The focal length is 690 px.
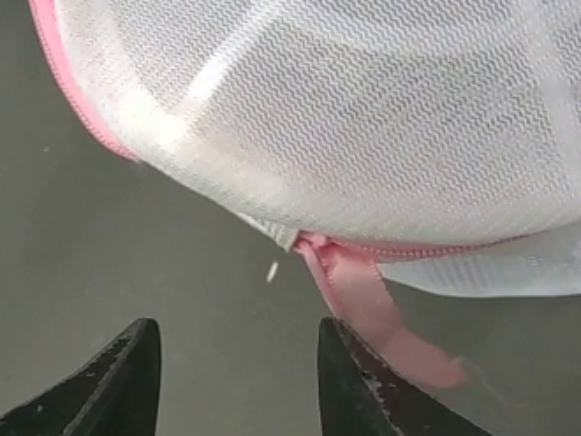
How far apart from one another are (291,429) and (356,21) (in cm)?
16.6

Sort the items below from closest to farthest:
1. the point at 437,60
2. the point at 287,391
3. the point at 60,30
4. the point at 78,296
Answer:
the point at 437,60, the point at 60,30, the point at 287,391, the point at 78,296

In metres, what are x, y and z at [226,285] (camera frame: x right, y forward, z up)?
(-0.024, 0.258, -0.026)

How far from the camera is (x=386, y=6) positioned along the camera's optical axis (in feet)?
0.374

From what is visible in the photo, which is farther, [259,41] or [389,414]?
[259,41]

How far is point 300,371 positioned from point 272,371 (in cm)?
1.1

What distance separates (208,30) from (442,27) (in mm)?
39

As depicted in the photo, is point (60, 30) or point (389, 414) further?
point (60, 30)

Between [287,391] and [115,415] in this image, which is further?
[287,391]

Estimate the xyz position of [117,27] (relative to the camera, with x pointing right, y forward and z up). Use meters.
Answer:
(-0.032, 0.128, 0.036)

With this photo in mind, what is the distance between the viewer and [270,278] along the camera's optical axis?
0.830 feet

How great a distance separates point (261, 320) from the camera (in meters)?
0.251

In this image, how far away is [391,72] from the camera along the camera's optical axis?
11.6cm

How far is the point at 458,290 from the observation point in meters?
0.224

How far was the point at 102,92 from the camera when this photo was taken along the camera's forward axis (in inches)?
5.12

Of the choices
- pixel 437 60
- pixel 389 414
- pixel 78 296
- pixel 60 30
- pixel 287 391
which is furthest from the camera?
pixel 78 296

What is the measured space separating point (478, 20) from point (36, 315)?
0.753 feet

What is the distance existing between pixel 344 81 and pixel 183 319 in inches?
6.51

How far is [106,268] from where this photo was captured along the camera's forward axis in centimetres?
27.6

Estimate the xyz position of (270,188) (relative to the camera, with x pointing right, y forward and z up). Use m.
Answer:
(-0.004, 0.123, 0.005)

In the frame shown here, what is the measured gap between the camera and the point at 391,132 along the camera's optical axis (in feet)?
0.389

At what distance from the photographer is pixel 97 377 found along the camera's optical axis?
0.339 feet

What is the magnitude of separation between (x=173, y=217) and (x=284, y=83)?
0.162 m
